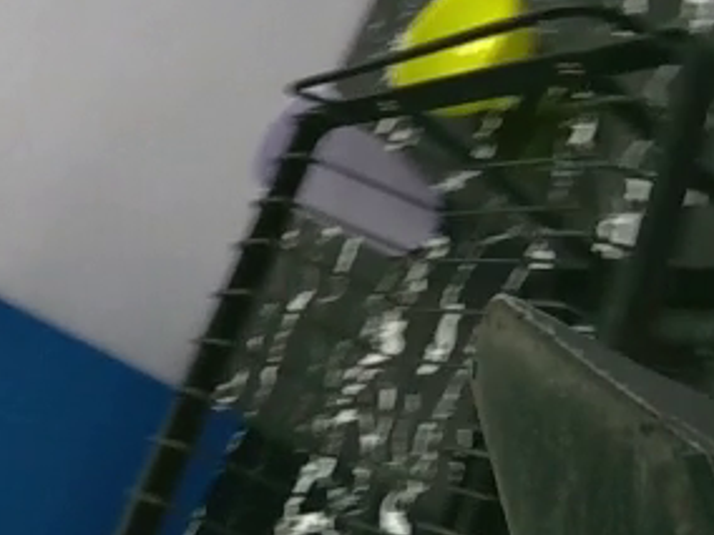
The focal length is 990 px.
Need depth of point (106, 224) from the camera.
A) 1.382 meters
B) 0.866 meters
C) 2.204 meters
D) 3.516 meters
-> B
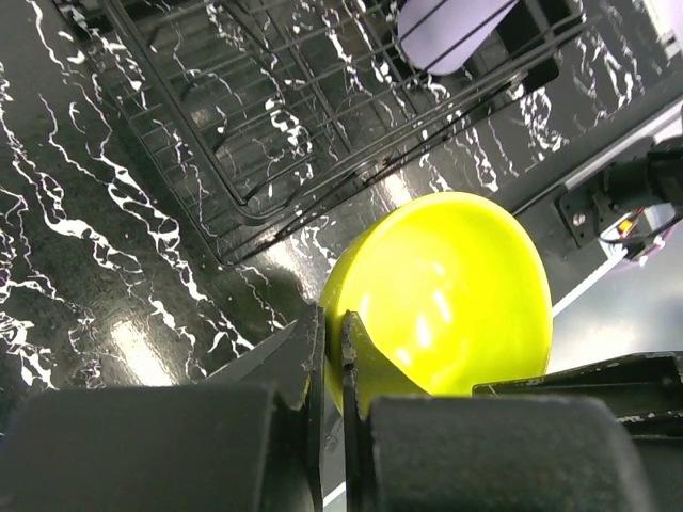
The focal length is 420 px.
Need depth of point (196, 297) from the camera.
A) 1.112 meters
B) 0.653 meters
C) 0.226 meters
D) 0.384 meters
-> D
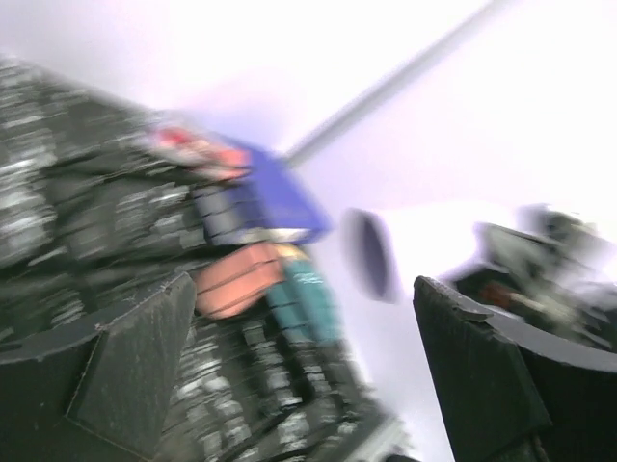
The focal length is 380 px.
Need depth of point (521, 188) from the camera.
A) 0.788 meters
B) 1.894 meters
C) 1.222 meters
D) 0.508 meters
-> A
